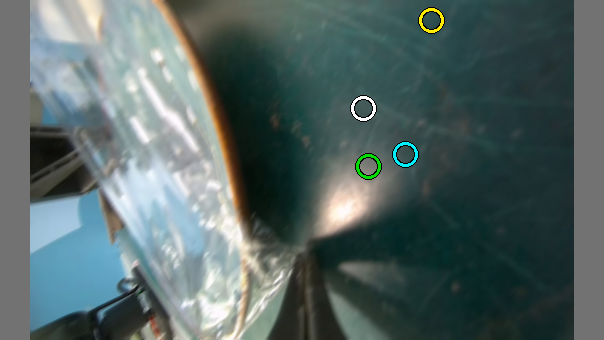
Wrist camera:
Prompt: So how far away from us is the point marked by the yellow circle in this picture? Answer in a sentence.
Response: Seen from the camera, the point marked by the yellow circle lies at a depth of 5.2 centimeters.

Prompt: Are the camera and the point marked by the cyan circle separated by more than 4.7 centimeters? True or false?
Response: True

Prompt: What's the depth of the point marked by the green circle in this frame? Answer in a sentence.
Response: The image puts the point marked by the green circle at a depth of 7.0 centimeters.

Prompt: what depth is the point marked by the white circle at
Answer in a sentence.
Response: The point marked by the white circle is at a depth of 6.8 centimeters.

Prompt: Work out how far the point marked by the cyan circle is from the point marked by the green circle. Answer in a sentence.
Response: From the point marked by the cyan circle to the point marked by the green circle it is 1.3 centimeters.

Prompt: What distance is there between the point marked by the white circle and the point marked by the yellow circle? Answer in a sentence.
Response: The 3D distance between the point marked by the white circle and the point marked by the yellow circle comes to 2.8 centimeters.

